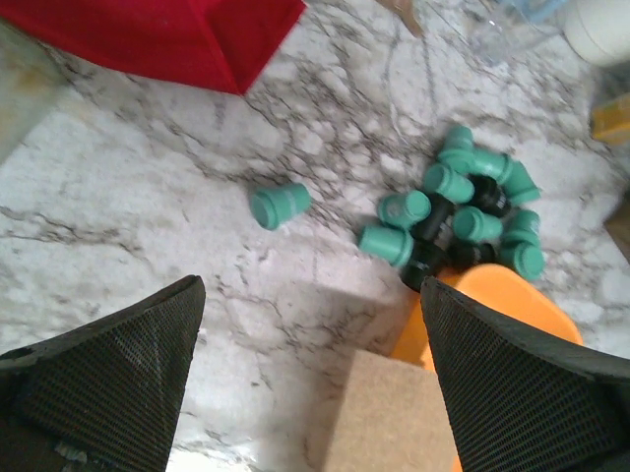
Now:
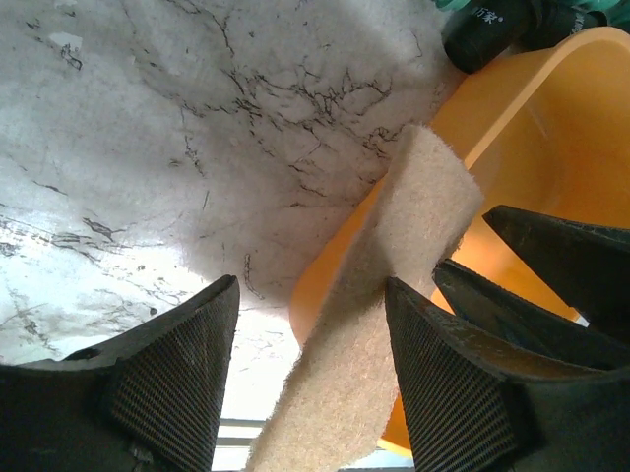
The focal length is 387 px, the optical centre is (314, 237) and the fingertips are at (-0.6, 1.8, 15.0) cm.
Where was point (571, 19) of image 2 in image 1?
[472, 253]
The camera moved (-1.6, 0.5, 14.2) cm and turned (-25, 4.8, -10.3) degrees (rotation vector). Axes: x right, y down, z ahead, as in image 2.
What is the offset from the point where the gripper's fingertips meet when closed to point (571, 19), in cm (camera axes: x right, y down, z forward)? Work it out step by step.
Match in image 1: (472, 253)
Lens distortion: small
Corrected for the turn = (472, 253) rotated by (25, -4.8, 10.3) degrees = (454, 106)
Disparity in x = 454 - 571 = -117 px
Pixels from centre = 454 - 314 = 140 px
Depth = (focal length * move right - pixels from centre * move ahead) / disparity = (387 * (-1.6) - 140 * 14.2) / (-117) = (-619.2 - 1988) / (-117) = -2607.2 / (-117) = 22.3 cm
Right of the camera: about 15.0 cm
Down from the camera: about -12.8 cm
Offset = (right, down, depth) - fingertips = (15.0, -12.8, 22.3) - (-0.6, 1.8, 15.0) = (15.6, -14.6, 7.3) cm
Between the fingers? no
